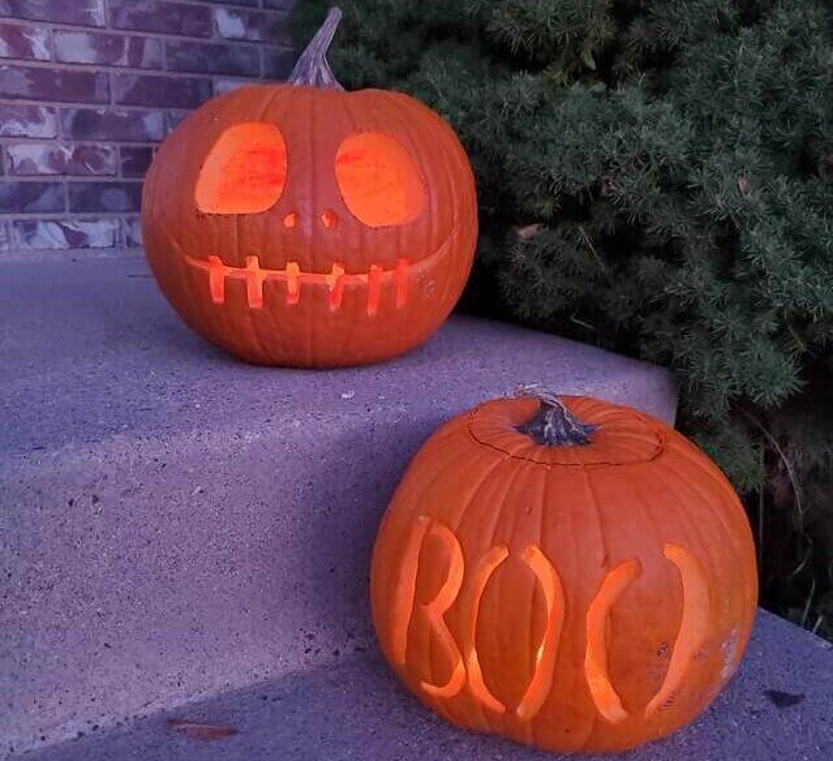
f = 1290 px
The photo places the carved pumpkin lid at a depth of 1018 mm.
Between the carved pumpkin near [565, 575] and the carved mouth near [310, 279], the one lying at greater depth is the carved mouth.
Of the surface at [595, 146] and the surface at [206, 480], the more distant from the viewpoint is the surface at [595, 146].
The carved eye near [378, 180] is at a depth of 1166 mm.
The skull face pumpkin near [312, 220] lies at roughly 1129 mm from the camera.
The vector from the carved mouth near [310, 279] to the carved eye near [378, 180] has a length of 112 mm.
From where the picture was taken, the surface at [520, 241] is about 1379 mm away.
